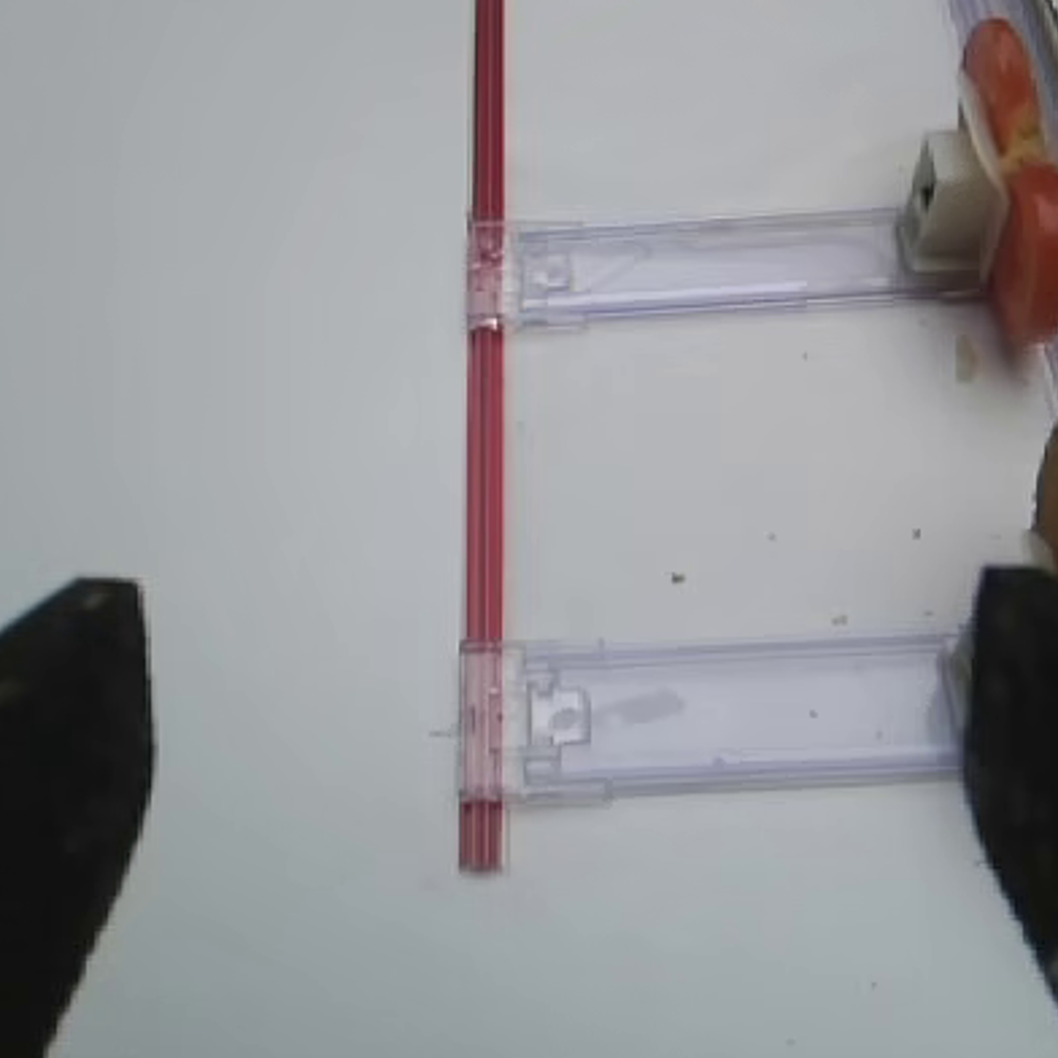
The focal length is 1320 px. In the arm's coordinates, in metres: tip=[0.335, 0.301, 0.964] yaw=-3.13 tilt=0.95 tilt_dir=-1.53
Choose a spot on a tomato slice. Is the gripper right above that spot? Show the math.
Tomato slice: pixel (1029, 265)
Going straight down, the gripper lands at: (589, 997)
Error right in the image ≈ 0.118 m
Error up in the image ≈ 0.160 m
Image right, in the arm's axes = (cos(yaw), sin(yaw)) = (cos(-3.13), sin(-3.13)) = (-1.000, -0.012)
Image up, in the arm's axes = (-sin(yaw), cos(yaw)) = (0.012, -1.000)
Move = error right × image right + error up × image up = 0.118 × (-1.000, -0.012) + 0.160 × (0.012, -1.000) = (-0.116, -0.161) m
New position = tip + move = (0.335, 0.301) + (-0.116, -0.161) = (0.219, 0.140) m
Length of the move = √((-0.116)² + (-0.161)²) = 0.198 m
Lined up (within 0.02 m)? 0.198 ≥ 0.02, so no
